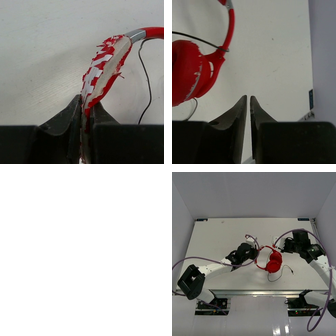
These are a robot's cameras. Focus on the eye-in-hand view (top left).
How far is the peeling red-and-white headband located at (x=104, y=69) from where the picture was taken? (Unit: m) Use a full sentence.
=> The z-distance from the camera to the peeling red-and-white headband located at (x=104, y=69) is 0.112 m.
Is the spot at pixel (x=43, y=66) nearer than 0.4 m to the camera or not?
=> Yes.
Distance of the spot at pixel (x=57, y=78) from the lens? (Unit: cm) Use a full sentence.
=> The spot at pixel (x=57, y=78) sits 28.2 cm from the camera.
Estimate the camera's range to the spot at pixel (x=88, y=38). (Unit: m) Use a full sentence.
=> From the viewpoint of this photo, the spot at pixel (x=88, y=38) is 0.310 m away.
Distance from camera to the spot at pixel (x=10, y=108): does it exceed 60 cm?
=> No.
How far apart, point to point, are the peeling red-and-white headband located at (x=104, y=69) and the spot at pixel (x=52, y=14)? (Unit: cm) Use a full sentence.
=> The distance of the peeling red-and-white headband located at (x=104, y=69) from the spot at pixel (x=52, y=14) is about 23.6 cm.
